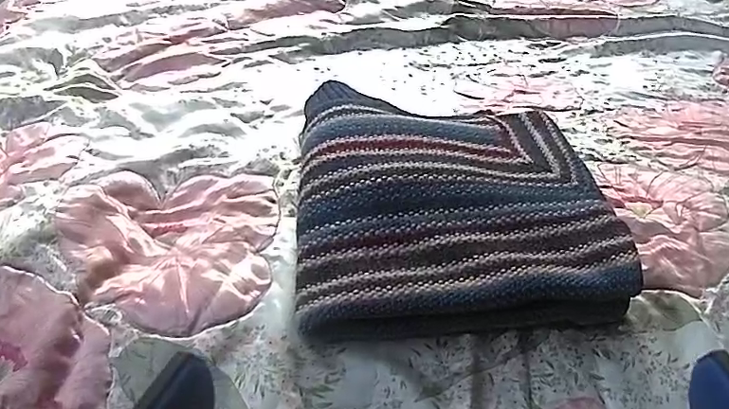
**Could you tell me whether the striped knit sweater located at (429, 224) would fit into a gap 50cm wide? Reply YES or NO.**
YES

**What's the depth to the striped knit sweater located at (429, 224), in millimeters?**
447mm

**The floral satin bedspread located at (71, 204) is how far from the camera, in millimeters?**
449mm

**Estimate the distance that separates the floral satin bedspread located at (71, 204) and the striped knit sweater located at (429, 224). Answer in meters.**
0.330m

